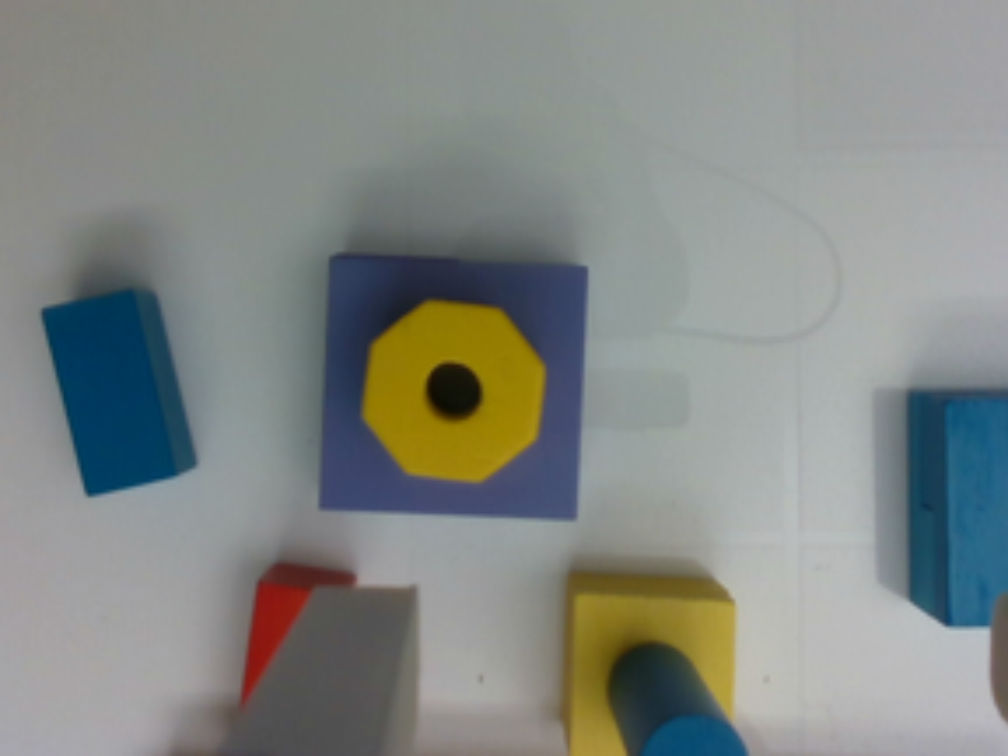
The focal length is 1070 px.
<question>In physical terms, which is narrower: the yellow octagon or the purple square?</question>
<answer>the yellow octagon</answer>
<question>what move in the camera's directions, left/right, up/down and forward/back, gets the yellow octagon at [456, 383] to where the purple square at [372, 292] is? No need to be exact.</question>
<answer>left 0.03m; up 0.03m; forward 0.01m</answer>
